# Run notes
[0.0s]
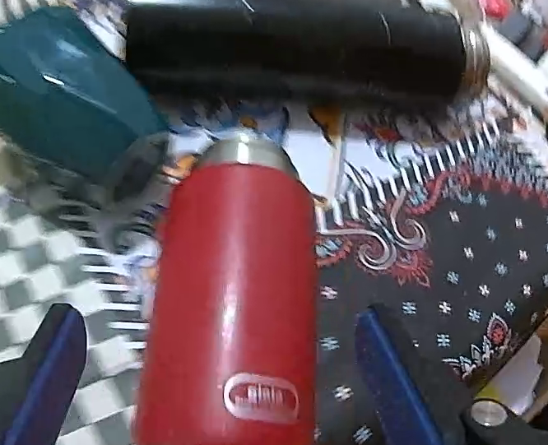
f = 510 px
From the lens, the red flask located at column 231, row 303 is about 12.5 cm away.
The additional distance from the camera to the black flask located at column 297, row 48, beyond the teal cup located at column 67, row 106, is 5.6 cm.
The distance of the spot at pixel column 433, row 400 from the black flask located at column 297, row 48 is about 20.5 cm.
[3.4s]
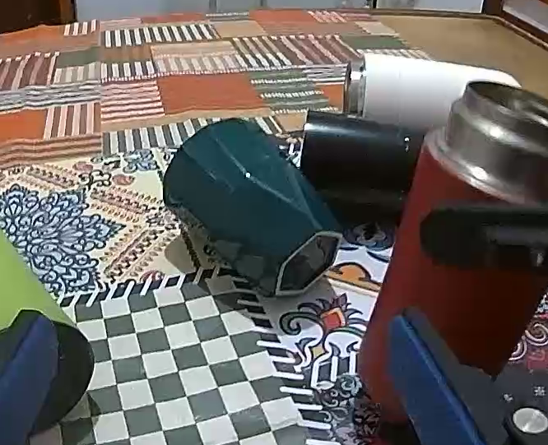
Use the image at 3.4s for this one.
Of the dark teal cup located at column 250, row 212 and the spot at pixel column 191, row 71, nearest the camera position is the dark teal cup located at column 250, row 212.
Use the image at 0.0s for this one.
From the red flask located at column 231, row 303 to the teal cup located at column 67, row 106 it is 12.2 cm.
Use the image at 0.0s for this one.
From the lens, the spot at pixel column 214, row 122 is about 27.5 cm away.
